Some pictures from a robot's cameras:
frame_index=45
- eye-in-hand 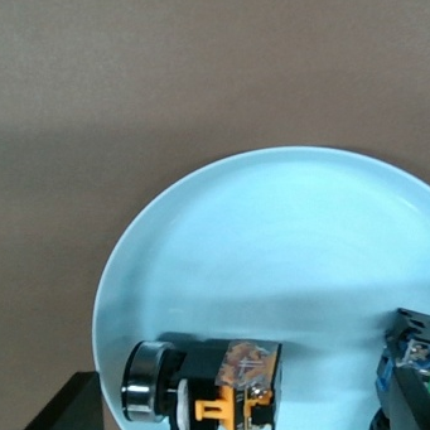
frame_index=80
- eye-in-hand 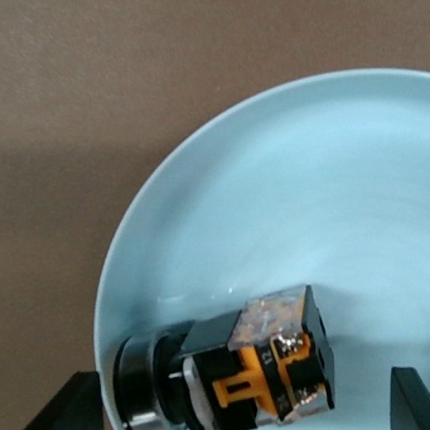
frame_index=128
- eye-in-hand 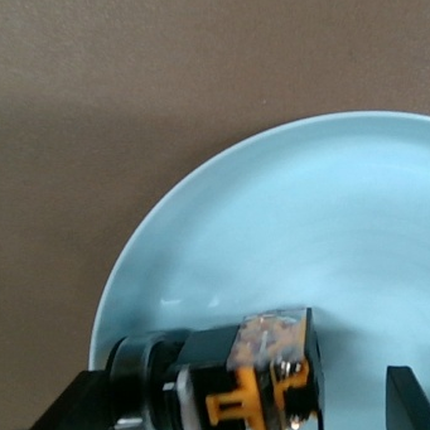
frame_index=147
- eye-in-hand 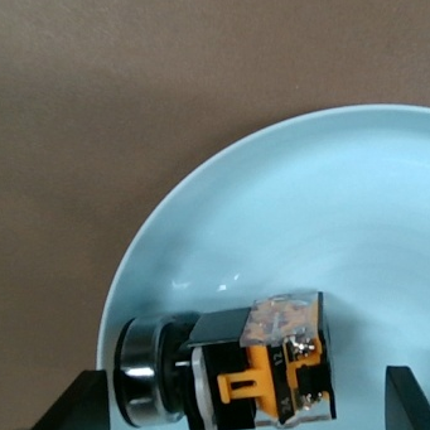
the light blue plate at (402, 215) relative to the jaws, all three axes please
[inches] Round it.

2 inches to the right, then 2 inches up, then 0 inches forward

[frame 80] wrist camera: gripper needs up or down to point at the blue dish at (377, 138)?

Up

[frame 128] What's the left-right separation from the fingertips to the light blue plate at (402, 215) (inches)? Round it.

2 inches to the right

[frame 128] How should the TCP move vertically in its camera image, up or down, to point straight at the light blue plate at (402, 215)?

Up

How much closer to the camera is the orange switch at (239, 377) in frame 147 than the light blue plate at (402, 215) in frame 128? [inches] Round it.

1 inch

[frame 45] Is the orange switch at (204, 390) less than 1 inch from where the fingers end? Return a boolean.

False

